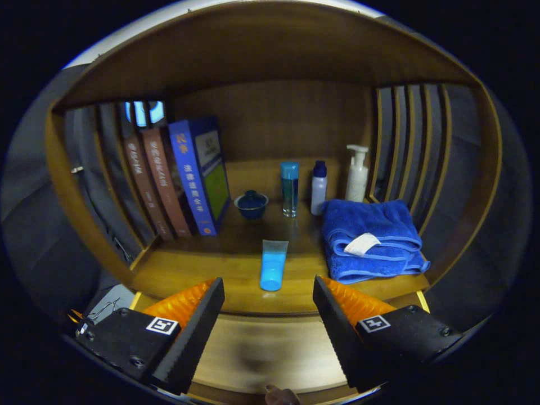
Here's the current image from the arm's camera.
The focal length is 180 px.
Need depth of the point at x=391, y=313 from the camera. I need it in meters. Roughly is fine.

Approximately 0.06 meters.

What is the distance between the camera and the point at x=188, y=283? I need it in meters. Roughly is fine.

About 0.25 meters.

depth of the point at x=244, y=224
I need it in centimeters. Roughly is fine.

It's 40 centimeters away.

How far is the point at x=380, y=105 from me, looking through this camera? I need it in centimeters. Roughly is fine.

That's 32 centimeters.

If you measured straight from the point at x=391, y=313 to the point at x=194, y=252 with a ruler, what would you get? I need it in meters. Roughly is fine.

Around 0.34 meters, point to point.

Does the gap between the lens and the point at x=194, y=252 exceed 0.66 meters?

No.

